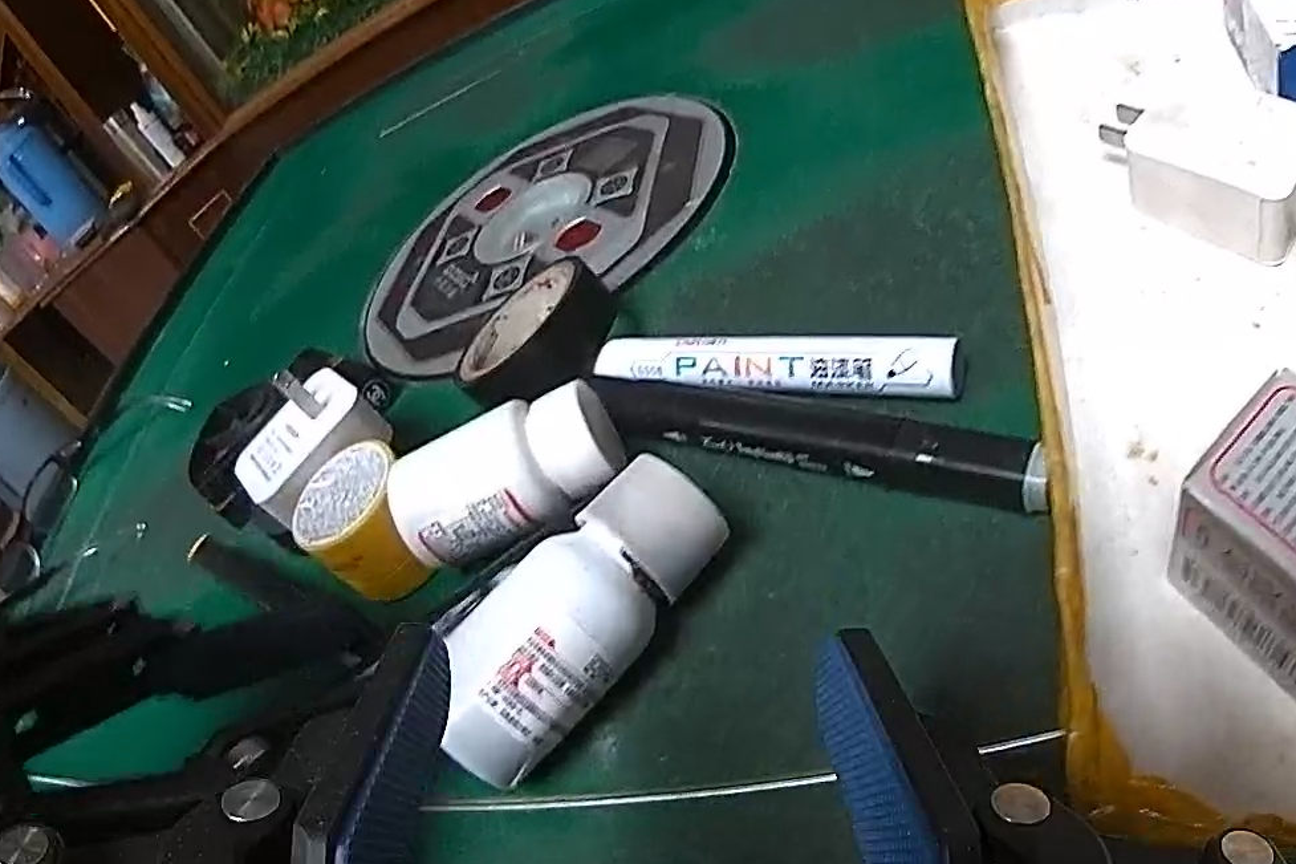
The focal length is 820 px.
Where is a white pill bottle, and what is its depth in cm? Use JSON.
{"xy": [540, 650], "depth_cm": 17.0}
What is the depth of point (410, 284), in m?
0.388
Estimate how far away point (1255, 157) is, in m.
0.153
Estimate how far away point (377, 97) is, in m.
0.717
